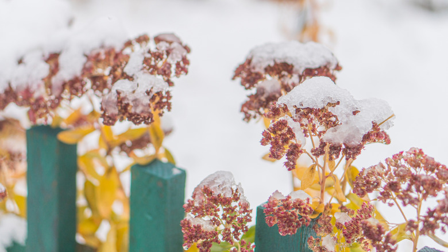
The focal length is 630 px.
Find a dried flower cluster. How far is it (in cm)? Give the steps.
Pixel: (323, 123)
Edge pixels: (262, 133), (390, 117)
Apparent size = sqrt((390 - 262)^2 + (133 - 117)^2) = 129 px
Physical size ≈ 8.5 cm
Distance = focal length * physical size / apparent size = 630 * 8.5 / 129 = 41.5 cm
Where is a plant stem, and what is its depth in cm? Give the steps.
Pixel: (323, 175)
Edge pixels: (321, 203), (327, 144)
Apparent size = sqrt((327 - 321)^2 + (203 - 144)^2) = 59 px
Physical size ≈ 4.2 cm
Distance = focal length * physical size / apparent size = 630 * 4.2 / 59 = 44.8 cm
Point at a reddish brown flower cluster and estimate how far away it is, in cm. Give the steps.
Pixel: (313, 129)
Edge pixels: (263, 132), (389, 139)
Apparent size = sqrt((389 - 263)^2 + (139 - 132)^2) = 126 px
Physical size ≈ 8.4 cm
Distance = focal length * physical size / apparent size = 630 * 8.4 / 126 = 42.0 cm
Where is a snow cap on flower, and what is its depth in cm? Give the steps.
Pixel: (342, 109)
Edge pixels: (290, 91), (389, 127)
Apparent size = sqrt((389 - 290)^2 + (127 - 91)^2) = 105 px
Physical size ≈ 7.0 cm
Distance = focal length * physical size / apparent size = 630 * 7.0 / 105 = 42.0 cm
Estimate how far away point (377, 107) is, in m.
0.420
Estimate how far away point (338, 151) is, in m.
0.410
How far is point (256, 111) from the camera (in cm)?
50.6
